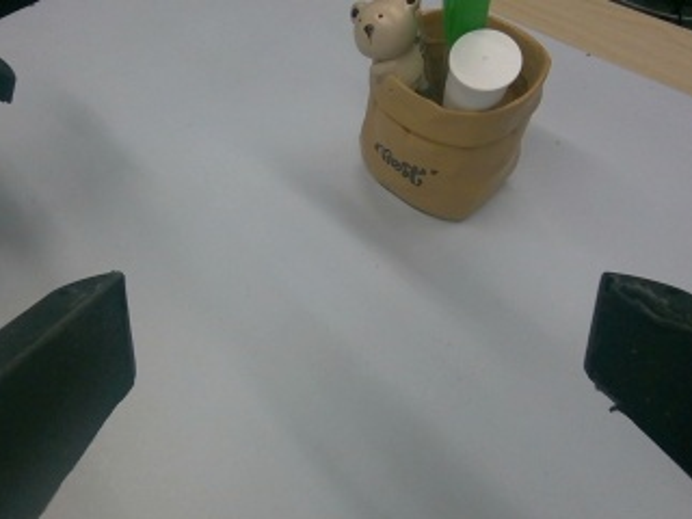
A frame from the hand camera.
Q1. Given the white cylinder at 478,68 and the spot at 228,409, return the one closer to the camera. Use a full sentence.
A1. Weighing the white cylinder at 478,68 against the spot at 228,409 for camera distance, the nearer is the white cylinder at 478,68.

Q2. Give the depth of the pot at 442,152 relative to the camera. Tell me briefly.
A2. The pot at 442,152 sits 21.7 centimetres from the camera.

Q3. What's the distance from my viewpoint to the spot at 606,351? Use a full sentence.
A3. The z-distance from the camera to the spot at 606,351 is 8.6 centimetres.

